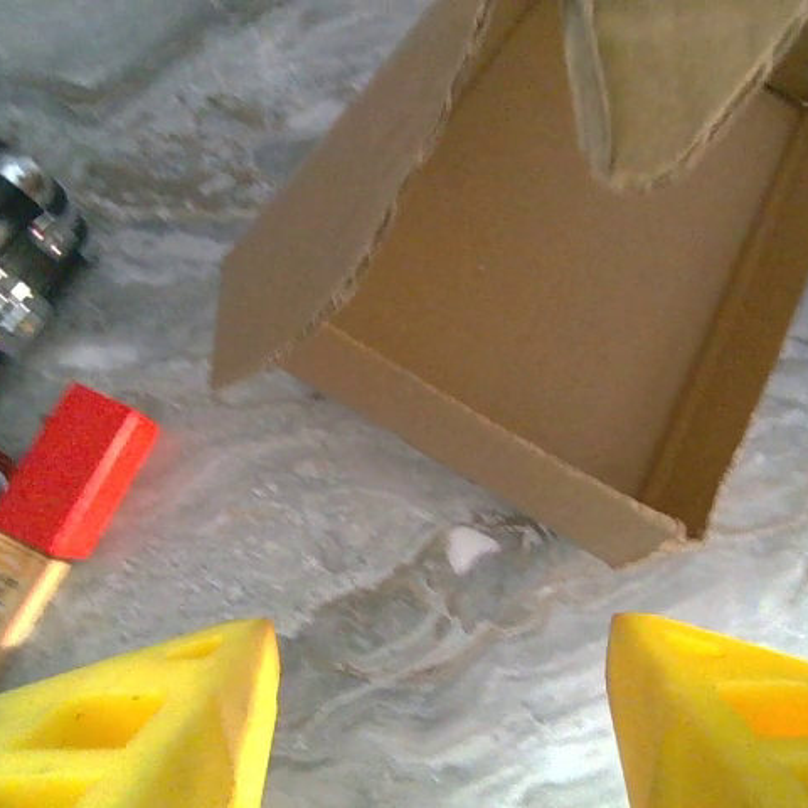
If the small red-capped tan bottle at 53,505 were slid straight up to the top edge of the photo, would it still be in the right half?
No.
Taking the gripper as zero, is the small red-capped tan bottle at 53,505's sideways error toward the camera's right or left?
Left.
